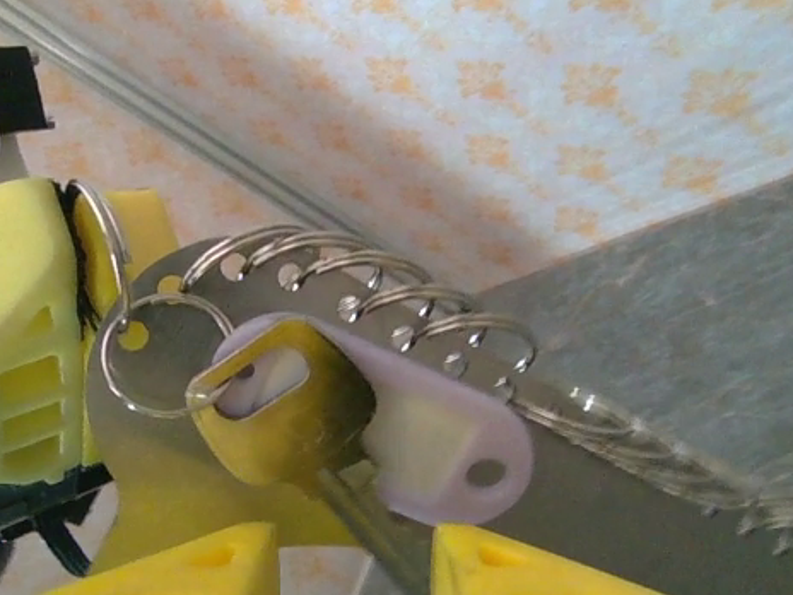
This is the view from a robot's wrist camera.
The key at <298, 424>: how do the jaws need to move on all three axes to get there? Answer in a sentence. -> Along the gripper's own axes, the key at <298, 424> is offset from the fingertips by 0.9 cm left, 1.4 cm up and 1.1 cm forward.
